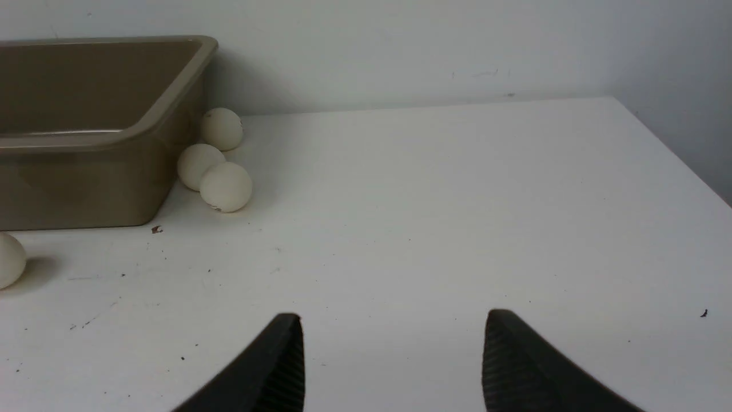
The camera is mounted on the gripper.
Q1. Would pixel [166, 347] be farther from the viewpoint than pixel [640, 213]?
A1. No

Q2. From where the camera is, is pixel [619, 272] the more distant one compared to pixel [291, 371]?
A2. Yes

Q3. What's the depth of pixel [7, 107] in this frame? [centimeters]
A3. Approx. 53.2 centimetres

